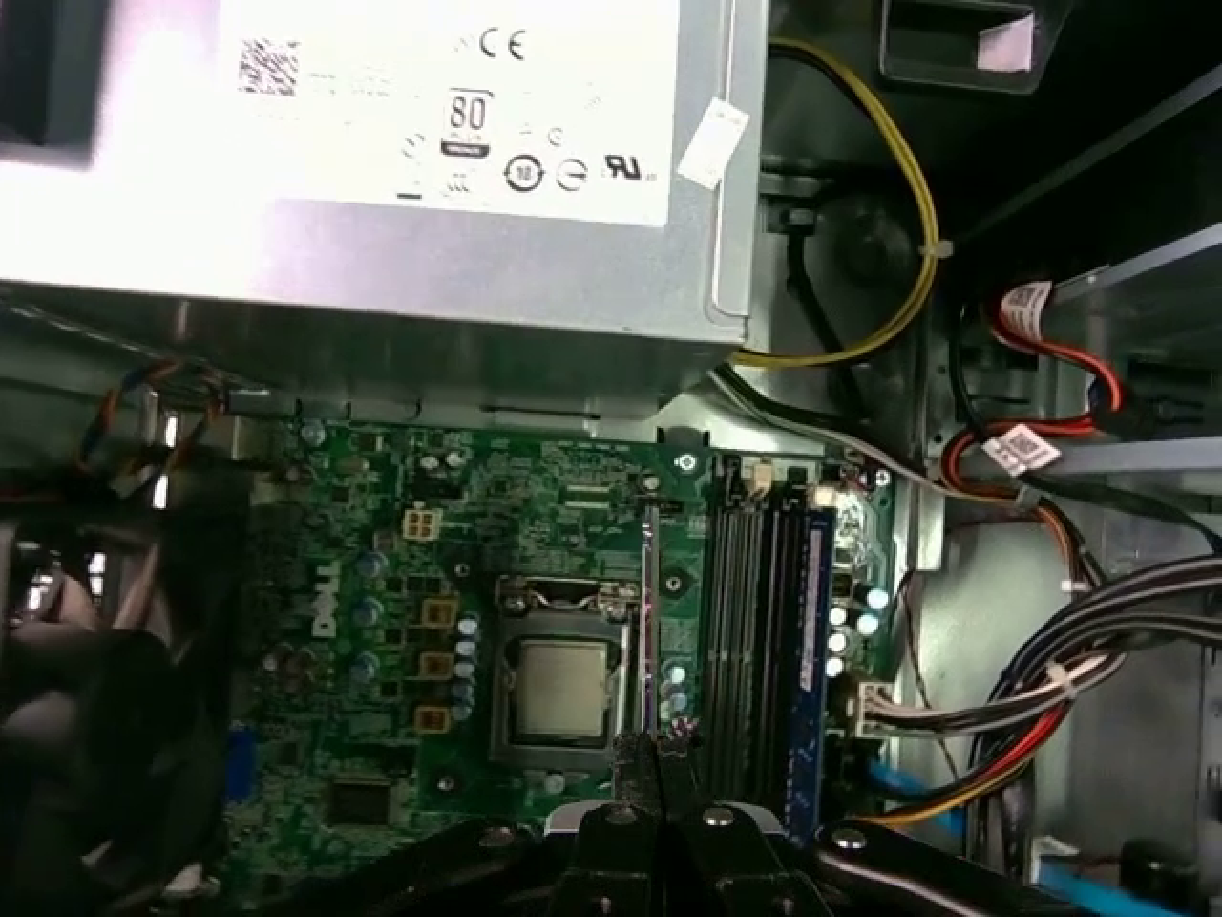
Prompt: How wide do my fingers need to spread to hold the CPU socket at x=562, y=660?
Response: 44 mm

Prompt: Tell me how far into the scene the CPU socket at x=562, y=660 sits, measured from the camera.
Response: 263 mm

